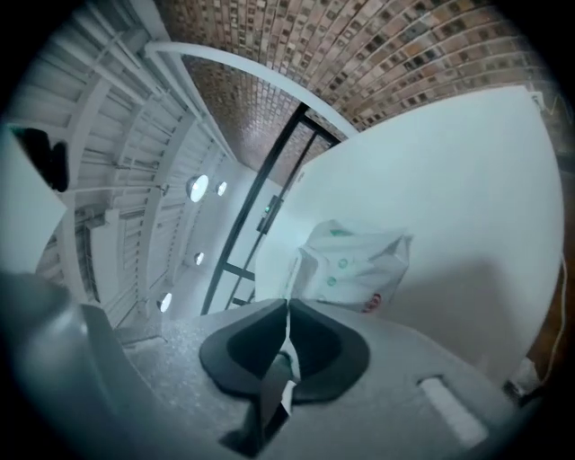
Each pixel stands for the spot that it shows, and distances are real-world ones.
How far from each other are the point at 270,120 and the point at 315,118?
2.263 ft

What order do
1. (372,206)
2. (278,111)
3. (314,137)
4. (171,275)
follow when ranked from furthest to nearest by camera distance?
(171,275)
(278,111)
(314,137)
(372,206)

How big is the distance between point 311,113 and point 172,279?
6.275 meters

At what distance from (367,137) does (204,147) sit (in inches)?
178.66

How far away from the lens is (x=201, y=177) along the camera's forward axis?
1.959 m

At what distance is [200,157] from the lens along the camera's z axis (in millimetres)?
3372

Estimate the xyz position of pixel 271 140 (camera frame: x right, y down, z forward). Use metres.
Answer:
(-0.268, -1.464, 1.988)

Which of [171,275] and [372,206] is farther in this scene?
[171,275]

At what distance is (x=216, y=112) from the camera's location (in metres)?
1.676

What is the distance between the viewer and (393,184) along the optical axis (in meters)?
0.159

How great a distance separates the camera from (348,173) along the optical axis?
281mm

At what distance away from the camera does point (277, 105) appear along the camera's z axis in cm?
110.0

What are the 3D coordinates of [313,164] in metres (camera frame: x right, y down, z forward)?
(0.107, -0.279, 0.546)

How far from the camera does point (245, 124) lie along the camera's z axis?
1787 mm

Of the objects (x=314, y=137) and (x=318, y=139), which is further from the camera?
(x=318, y=139)

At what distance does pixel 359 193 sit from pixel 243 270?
3.729ft

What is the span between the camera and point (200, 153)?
3231mm
